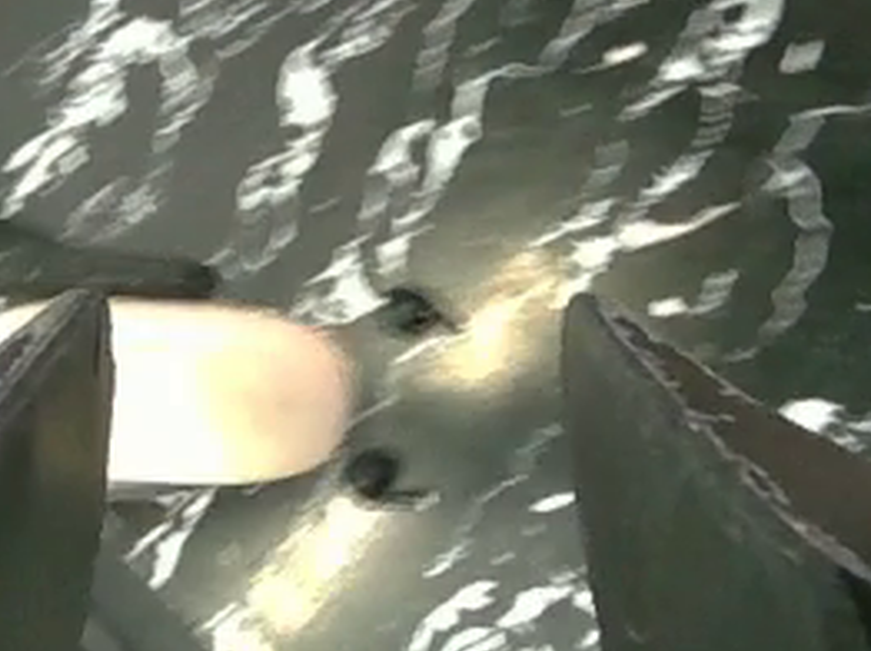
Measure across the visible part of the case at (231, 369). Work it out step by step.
Real size ~ 2.4 cm
Edges: (231, 303), (231, 486)
Apparent size = 486 - 303 = 183 px
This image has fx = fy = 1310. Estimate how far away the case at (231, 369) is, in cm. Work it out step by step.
Depth = focal length * real size / apparent size = 1310 * 2.4 / 183 = 17.2 cm
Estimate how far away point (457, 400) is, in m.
0.46
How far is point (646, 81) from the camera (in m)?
0.46
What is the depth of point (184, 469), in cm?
17.0
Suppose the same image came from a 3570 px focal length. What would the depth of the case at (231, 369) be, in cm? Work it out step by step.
Depth = focal length * real size / apparent size = 3570 * 2.4 / 183 = 46.8 cm
